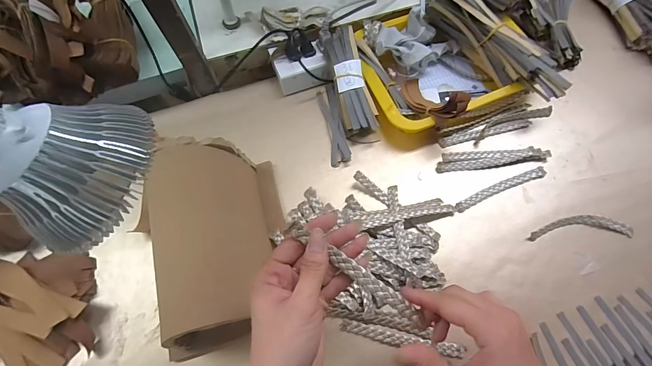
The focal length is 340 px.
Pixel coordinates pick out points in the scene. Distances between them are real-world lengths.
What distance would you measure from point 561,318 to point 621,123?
0.313 metres

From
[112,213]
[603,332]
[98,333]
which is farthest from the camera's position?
[98,333]

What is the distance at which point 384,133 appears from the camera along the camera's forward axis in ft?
1.574

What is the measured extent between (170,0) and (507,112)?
18.30 inches

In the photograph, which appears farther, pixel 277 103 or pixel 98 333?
pixel 277 103

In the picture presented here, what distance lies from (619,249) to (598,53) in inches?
12.58

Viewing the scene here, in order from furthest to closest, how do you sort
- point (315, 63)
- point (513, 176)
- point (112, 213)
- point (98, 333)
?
point (315, 63) > point (513, 176) > point (98, 333) > point (112, 213)

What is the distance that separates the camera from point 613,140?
1.484 feet

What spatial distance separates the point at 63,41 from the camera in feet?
1.507

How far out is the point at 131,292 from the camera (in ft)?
1.365

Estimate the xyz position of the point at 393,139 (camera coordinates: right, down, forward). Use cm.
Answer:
(9.9, -6.3, 48.0)

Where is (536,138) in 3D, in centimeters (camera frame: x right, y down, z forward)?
(30.0, -6.4, 46.0)

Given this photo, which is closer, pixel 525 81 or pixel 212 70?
pixel 525 81

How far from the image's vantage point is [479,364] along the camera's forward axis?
9.16 inches

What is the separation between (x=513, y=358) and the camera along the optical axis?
8.79 inches

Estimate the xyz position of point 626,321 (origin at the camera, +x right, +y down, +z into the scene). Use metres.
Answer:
(0.340, 0.157, 0.358)

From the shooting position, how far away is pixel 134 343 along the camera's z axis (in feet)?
1.298

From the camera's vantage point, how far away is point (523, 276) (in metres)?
0.387

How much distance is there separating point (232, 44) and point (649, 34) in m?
0.645

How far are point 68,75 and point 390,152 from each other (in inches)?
17.06

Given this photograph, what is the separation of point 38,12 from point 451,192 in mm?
599

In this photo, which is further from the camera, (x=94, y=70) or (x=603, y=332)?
(x=94, y=70)

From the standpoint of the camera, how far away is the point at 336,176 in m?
0.462
